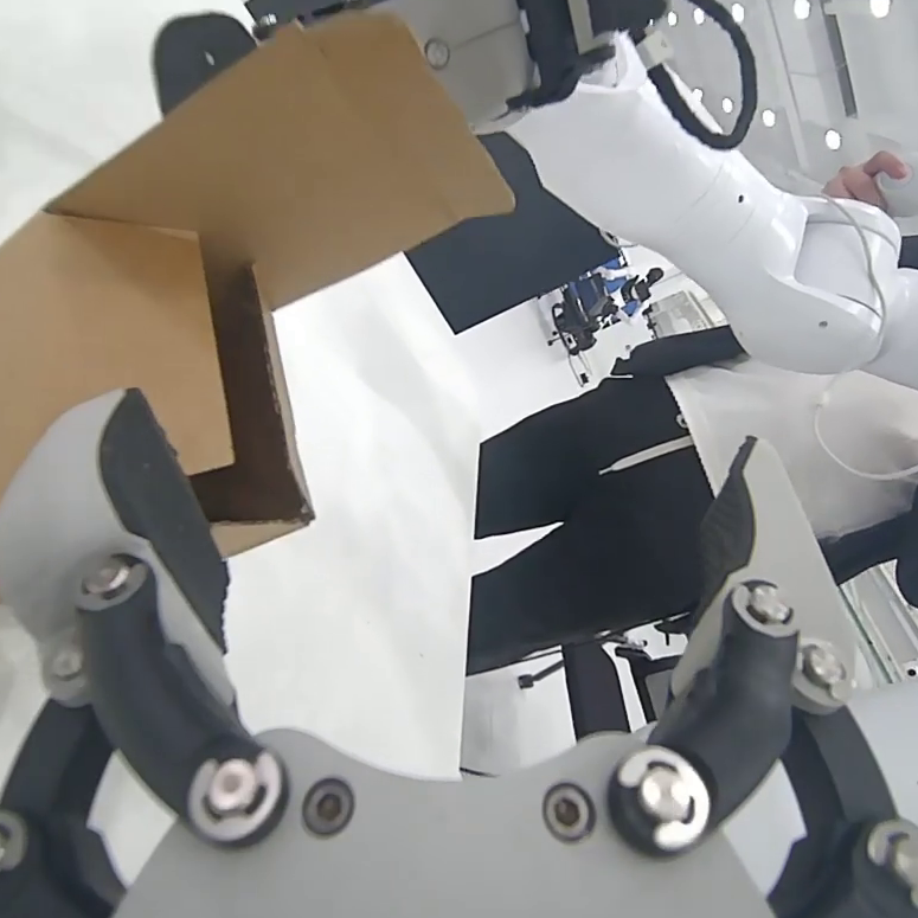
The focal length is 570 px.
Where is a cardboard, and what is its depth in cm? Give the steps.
Position in the image: (326, 156)
Edges: (57, 200), (302, 522)
Apparent size = √((302 - 57)² + (522 - 200)²) = 405 px
True size ≈ 10.4 cm
Depth = focal length · true size / apparent size = 570 · 10.4 / 405 = 14.6 cm
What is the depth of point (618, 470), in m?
0.812
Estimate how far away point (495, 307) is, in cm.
124.4
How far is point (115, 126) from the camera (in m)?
0.291
